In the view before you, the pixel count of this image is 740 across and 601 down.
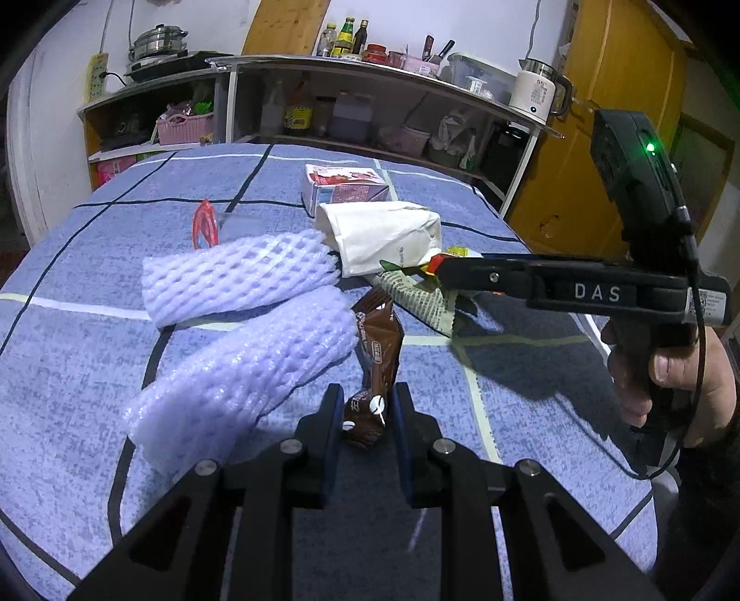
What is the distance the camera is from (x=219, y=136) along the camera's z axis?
2.262 feet

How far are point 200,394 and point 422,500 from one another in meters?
0.08

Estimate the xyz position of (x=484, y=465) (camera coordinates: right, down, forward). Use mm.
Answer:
(34, 43, 70)

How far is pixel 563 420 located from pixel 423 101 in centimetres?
132.6

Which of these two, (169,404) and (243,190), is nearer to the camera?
(169,404)

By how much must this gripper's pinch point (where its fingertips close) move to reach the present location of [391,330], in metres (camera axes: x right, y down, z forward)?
(0.013, -0.028, 0.013)

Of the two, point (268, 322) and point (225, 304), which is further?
point (225, 304)

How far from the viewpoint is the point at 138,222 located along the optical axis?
18.6 cm

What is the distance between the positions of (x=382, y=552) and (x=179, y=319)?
0.14 m

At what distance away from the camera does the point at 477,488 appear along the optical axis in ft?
0.19

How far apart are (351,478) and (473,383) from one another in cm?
8.5

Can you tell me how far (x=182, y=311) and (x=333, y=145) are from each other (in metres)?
1.15

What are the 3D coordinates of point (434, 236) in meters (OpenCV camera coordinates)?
(0.048, -0.057, 0.191)

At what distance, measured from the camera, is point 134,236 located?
17.1cm

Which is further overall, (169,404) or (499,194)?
(499,194)

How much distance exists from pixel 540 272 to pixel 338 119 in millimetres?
1133

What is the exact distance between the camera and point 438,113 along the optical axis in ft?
3.27

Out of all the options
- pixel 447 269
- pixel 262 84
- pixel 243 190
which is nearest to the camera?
pixel 447 269

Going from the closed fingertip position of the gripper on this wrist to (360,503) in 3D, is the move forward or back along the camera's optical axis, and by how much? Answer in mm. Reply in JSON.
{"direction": "back", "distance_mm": 36}

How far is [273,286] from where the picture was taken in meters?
0.14

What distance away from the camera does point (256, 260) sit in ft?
0.44

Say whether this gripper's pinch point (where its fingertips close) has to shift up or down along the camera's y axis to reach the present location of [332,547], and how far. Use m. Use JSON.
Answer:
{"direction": "down", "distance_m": 0.049}

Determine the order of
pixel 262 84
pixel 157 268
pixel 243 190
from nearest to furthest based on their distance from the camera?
pixel 157 268 → pixel 243 190 → pixel 262 84

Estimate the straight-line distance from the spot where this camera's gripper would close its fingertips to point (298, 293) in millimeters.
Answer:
65

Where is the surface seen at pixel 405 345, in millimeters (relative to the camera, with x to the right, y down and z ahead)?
(22, 15, 156)

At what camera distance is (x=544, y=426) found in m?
0.13

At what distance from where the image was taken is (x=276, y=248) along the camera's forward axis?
0.465 ft
